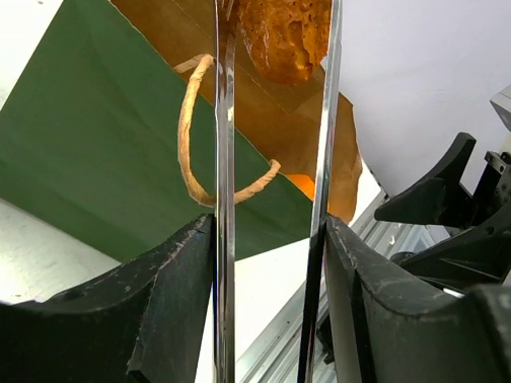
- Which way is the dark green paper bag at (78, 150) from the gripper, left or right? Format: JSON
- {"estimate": "left"}
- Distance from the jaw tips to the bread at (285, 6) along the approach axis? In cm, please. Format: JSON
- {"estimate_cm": 5}
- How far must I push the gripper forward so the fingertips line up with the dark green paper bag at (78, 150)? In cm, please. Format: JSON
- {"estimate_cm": 11}
